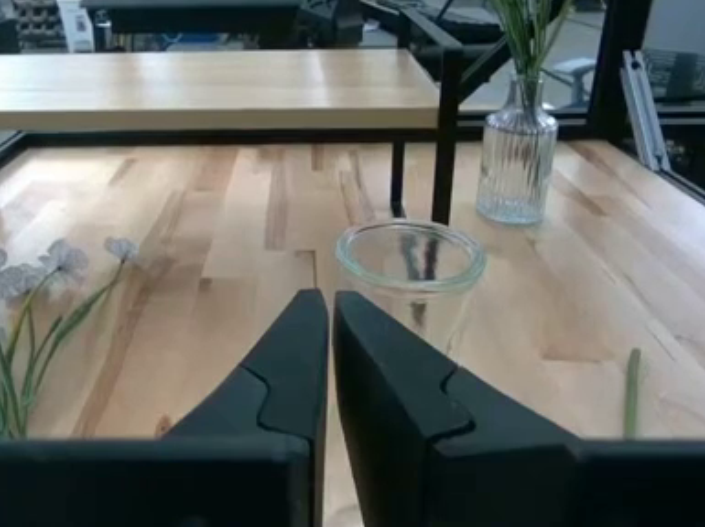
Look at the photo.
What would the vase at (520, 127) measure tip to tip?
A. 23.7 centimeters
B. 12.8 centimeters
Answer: B.
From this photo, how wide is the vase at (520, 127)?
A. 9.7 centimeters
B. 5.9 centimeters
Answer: B.
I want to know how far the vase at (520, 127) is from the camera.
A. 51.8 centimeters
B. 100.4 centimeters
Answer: A.
